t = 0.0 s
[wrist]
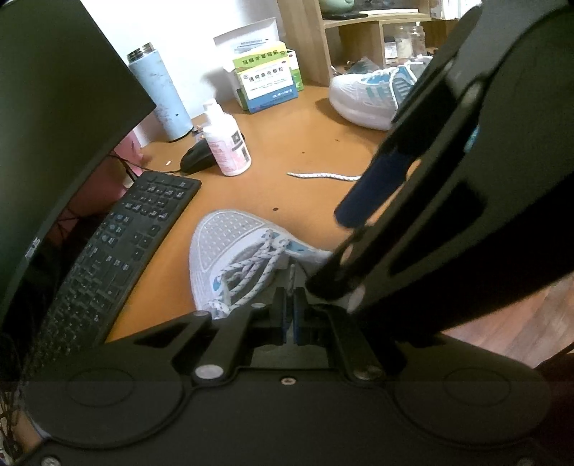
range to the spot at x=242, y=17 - 45.4 centimetres.
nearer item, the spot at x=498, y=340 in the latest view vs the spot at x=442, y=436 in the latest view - The spot at x=442, y=436 in the latest view.
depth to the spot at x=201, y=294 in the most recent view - 19.3 centimetres.
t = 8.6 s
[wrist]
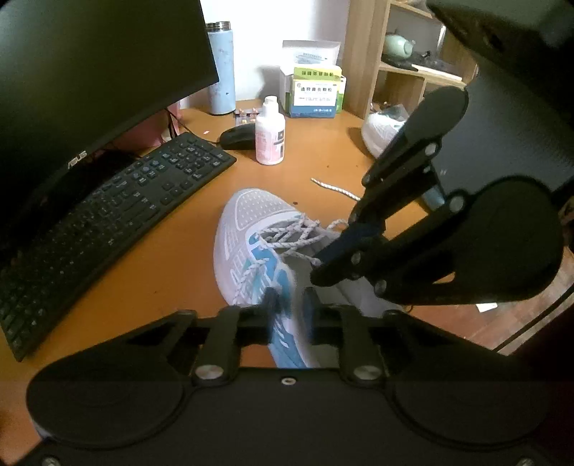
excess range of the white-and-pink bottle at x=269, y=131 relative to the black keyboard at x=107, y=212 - 7.3 centimetres.
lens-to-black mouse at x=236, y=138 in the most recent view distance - 43.4 centimetres.
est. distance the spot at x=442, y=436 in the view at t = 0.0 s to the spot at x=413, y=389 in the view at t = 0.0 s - 1.6 centimetres.
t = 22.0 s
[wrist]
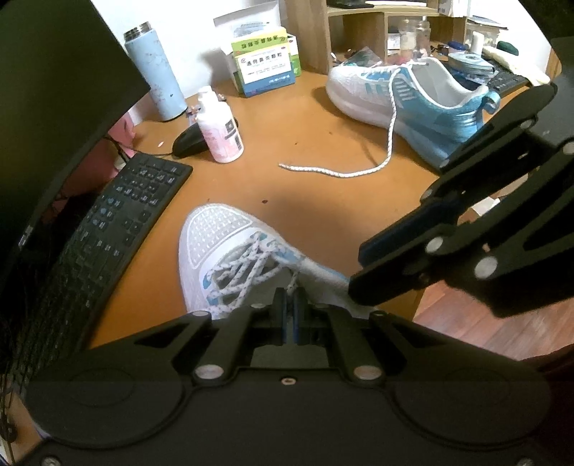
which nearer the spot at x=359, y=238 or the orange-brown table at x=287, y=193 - The spot at x=359, y=238.
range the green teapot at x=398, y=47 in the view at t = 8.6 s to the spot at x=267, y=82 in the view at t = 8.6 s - 34.1 centimetres.
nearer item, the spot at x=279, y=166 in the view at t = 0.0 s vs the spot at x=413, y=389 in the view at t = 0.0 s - The spot at x=413, y=389 in the view at t = 0.0 s.
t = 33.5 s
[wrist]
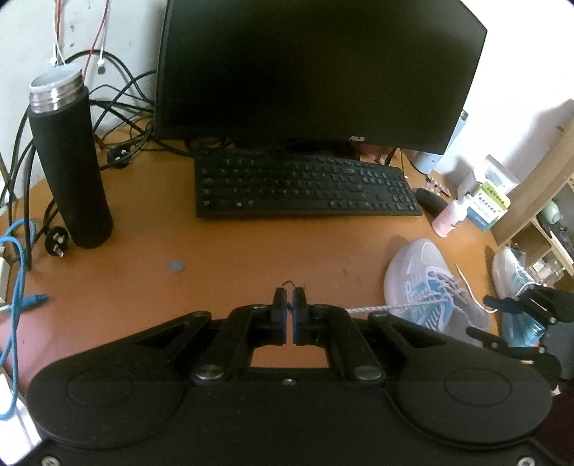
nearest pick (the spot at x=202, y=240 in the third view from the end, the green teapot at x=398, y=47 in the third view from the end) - The spot at x=202, y=240 in the third view from the end.
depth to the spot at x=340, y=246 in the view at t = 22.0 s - 25.8 centimetres.
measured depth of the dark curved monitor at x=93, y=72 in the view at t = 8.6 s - 20.3 centimetres.
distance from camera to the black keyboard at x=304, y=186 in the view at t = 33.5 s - 42.0 centimetres.
